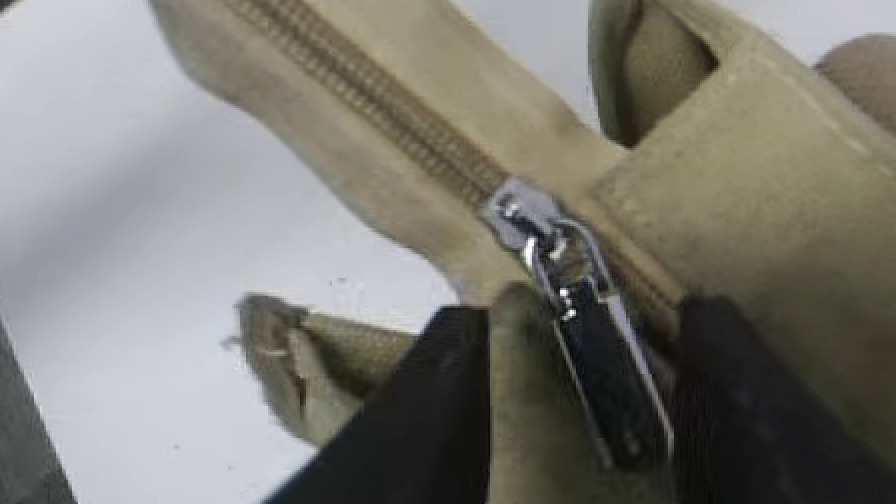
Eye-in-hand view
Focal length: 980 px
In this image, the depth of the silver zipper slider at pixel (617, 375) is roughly 5 in.
